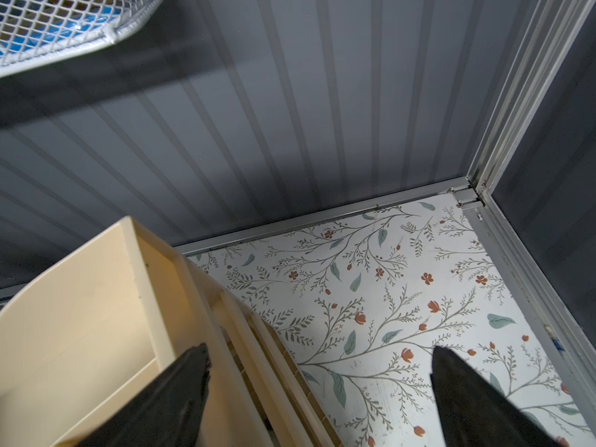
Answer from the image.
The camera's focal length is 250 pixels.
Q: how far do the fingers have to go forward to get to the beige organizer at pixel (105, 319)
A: ~59 mm.
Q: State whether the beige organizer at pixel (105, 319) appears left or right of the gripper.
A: Left.
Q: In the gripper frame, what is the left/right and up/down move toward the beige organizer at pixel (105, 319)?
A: Left: 147 mm, down: 44 mm.
